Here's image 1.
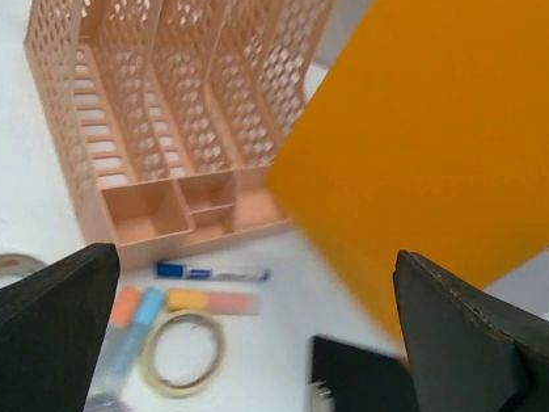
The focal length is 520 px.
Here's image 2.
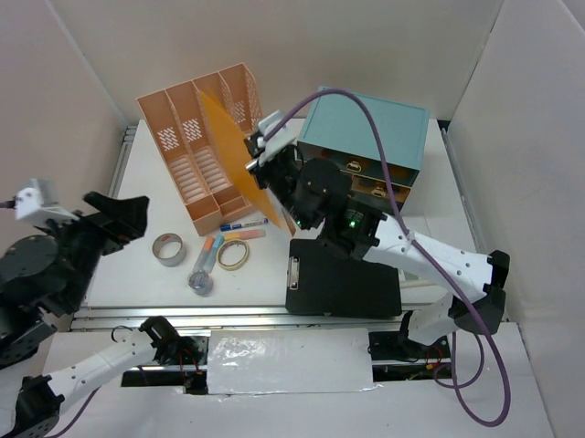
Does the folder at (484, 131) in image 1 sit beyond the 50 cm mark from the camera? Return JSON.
{"answer": false}

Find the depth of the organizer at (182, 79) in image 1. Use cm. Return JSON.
{"answer_cm": 72.5}

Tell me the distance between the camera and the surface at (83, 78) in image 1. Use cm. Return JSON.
{"answer_cm": 65.1}

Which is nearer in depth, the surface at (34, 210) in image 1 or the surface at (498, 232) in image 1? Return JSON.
{"answer": "surface at (498, 232) in image 1"}

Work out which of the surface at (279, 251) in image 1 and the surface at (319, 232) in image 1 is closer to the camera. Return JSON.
{"answer": "surface at (319, 232) in image 1"}

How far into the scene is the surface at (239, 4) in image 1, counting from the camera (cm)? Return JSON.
{"answer_cm": 71.2}

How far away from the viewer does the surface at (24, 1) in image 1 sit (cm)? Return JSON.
{"answer_cm": 66.5}

